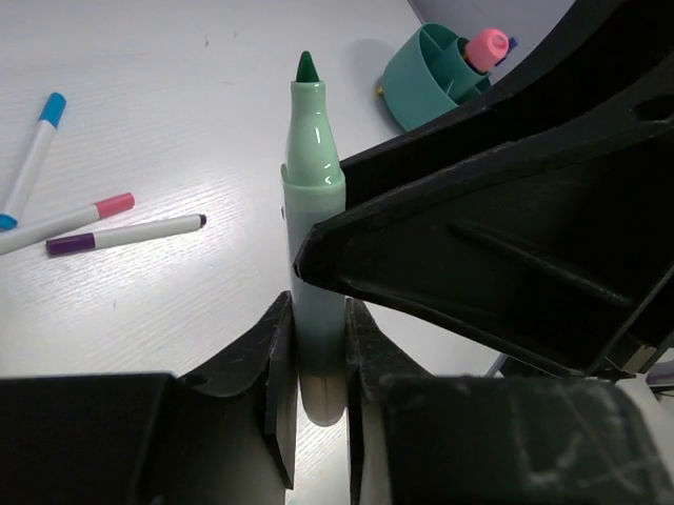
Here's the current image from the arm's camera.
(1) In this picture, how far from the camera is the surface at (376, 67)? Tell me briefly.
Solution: From the viewpoint of this photo, the surface at (376, 67) is 613 millimetres away.
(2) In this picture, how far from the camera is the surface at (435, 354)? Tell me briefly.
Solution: From the viewpoint of this photo, the surface at (435, 354) is 486 millimetres away.
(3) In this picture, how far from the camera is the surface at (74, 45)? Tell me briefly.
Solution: From the viewpoint of this photo, the surface at (74, 45) is 361 millimetres away.
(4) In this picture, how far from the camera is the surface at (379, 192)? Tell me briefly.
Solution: From the viewpoint of this photo, the surface at (379, 192) is 118 millimetres away.
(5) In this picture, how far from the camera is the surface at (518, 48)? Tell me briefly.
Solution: From the viewpoint of this photo, the surface at (518, 48) is 715 millimetres away.
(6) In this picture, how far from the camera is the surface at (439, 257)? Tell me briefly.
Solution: From the viewpoint of this photo, the surface at (439, 257) is 98 millimetres away.
